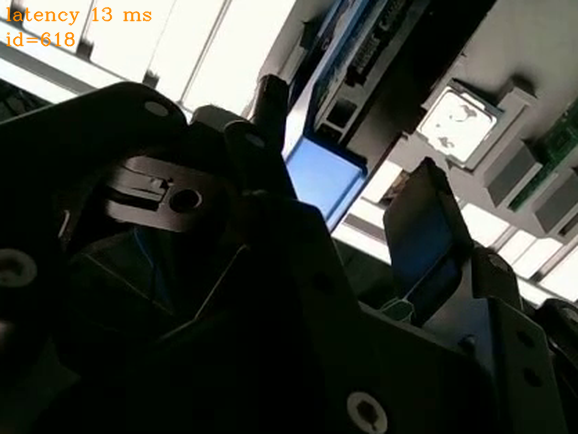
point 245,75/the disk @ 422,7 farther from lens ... Point 245,75.
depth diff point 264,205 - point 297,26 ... -18.8 centimetres.
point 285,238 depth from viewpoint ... 8.7 centimetres.
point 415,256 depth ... 14.5 centimetres.
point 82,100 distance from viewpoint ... 9.8 centimetres.
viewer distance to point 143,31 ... 29.4 centimetres.
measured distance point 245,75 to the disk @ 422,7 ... 18.6 centimetres.
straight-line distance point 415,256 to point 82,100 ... 9.0 centimetres.
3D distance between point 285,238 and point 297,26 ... 22.0 centimetres.
